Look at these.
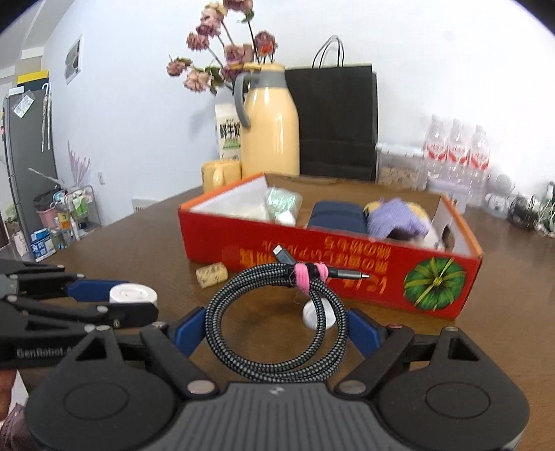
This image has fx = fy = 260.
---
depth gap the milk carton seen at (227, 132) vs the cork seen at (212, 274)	36.9 cm
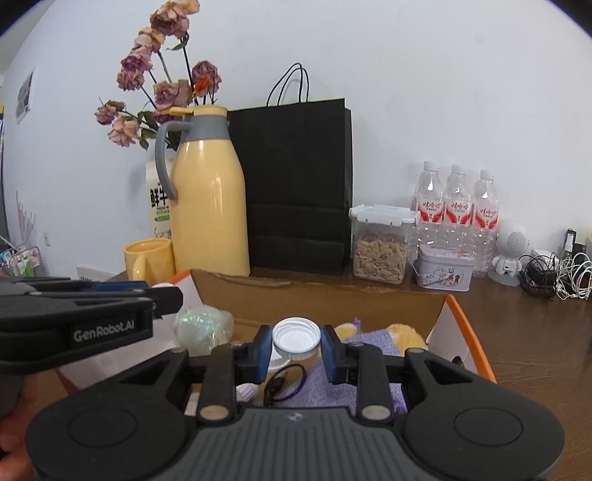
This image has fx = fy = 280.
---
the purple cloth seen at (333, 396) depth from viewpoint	16.7 cm
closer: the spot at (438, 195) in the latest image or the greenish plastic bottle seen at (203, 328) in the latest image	the greenish plastic bottle seen at (203, 328) in the latest image
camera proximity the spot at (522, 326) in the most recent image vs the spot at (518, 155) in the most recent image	the spot at (522, 326) in the most recent image
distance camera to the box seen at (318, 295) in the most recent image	31.4 cm
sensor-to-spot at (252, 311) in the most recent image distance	34.7 cm
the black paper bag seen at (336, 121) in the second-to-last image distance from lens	57.0 cm
